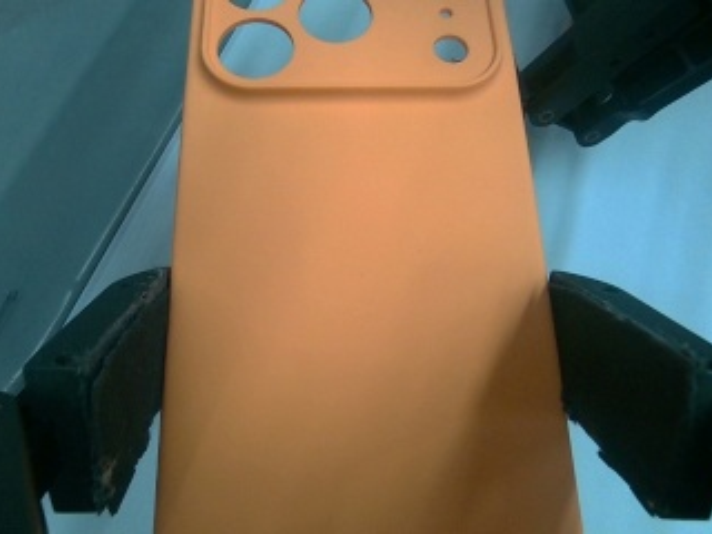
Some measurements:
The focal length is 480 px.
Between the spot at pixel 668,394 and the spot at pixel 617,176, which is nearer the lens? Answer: the spot at pixel 668,394
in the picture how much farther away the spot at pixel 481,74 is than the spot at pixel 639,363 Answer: 2.4 centimetres
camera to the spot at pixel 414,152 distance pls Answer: 9.2 centimetres
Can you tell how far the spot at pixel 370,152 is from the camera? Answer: 9.1 centimetres
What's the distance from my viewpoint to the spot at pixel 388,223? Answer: 8.8 centimetres
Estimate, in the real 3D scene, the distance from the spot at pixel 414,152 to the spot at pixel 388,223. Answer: 1.5 centimetres
